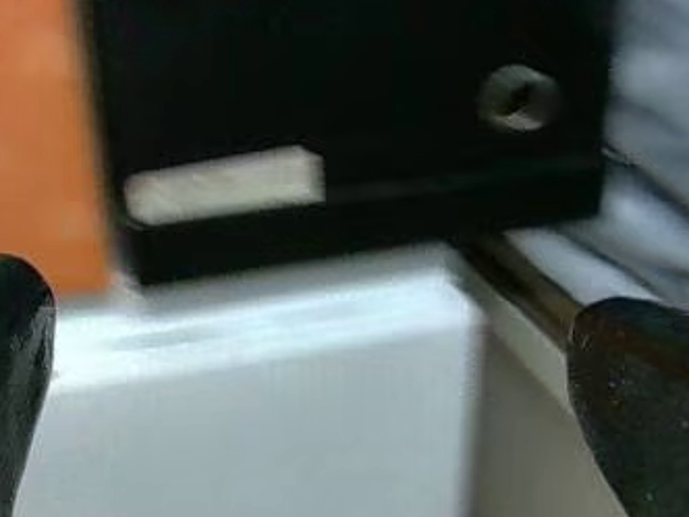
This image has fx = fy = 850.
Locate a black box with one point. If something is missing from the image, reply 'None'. x=351, y=115
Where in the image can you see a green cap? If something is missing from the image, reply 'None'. None
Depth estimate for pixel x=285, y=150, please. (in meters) 0.316
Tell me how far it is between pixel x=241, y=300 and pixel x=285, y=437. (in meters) 0.067
